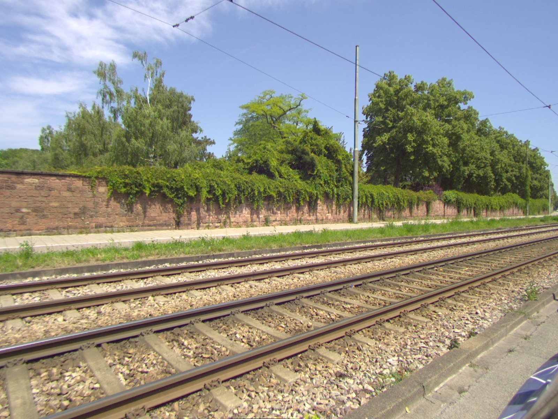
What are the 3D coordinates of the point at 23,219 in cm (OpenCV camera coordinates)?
(-844, 31, 1106)

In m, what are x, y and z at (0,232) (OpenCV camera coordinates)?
(-8.89, 0.70, 10.67)

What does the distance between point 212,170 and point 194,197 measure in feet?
7.03

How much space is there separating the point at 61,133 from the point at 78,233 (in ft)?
156

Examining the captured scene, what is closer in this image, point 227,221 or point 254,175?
point 227,221

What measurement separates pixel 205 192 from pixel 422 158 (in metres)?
29.9

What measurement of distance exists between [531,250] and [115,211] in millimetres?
15593

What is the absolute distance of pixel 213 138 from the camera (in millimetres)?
58188

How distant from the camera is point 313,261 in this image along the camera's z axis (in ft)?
31.7

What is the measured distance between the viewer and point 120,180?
1294cm

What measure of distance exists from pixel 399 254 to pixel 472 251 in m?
3.17

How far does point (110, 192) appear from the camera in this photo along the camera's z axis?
12.8 meters

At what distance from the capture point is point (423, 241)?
15248mm

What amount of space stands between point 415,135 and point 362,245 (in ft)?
87.7

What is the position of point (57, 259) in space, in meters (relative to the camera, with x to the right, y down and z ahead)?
(-4.62, 1.01, 7.03)

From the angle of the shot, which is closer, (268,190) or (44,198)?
(44,198)

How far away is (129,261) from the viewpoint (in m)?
7.67

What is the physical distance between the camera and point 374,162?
1768 inches

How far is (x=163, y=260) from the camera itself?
8215 mm

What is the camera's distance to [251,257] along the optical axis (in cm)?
974

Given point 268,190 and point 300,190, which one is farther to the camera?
point 300,190

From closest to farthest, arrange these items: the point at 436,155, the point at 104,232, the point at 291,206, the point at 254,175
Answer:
the point at 104,232 → the point at 254,175 → the point at 291,206 → the point at 436,155

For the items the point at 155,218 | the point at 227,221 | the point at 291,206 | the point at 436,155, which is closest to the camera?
the point at 155,218
